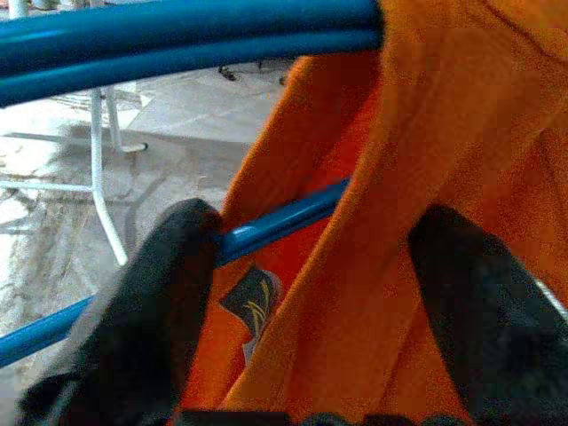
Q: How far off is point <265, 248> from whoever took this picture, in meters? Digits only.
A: 0.104
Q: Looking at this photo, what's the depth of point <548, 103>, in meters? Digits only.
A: 0.078
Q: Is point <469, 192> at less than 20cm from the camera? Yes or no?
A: yes
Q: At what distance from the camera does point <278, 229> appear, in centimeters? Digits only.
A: 9.1
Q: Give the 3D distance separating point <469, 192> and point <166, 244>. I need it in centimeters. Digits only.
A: 7.2
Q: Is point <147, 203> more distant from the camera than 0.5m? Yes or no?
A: yes
